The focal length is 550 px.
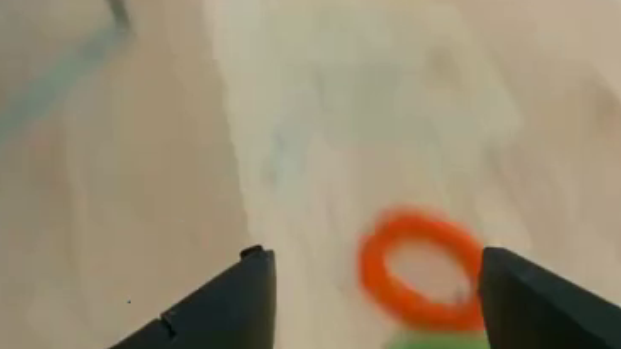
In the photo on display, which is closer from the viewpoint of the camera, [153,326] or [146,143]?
[153,326]

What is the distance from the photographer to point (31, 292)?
0.221m

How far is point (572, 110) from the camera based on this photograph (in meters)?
0.270

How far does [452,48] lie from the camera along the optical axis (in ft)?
0.991

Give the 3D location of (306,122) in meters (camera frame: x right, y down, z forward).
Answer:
(-0.002, -0.026, 0.272)

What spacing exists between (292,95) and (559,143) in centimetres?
13.3

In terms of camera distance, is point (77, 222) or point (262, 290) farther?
point (77, 222)

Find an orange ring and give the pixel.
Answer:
(423, 270)

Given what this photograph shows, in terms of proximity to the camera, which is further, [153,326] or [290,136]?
[290,136]

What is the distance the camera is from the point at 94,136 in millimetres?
271

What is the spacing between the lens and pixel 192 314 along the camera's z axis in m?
0.075

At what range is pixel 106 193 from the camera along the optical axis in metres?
0.250

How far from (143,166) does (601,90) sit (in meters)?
0.232

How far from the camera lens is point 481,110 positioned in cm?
27.2

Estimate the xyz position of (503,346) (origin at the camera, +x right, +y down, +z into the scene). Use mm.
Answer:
(33, 30, 93)

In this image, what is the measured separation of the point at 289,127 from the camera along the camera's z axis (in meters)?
0.270

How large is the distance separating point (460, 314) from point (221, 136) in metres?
0.138
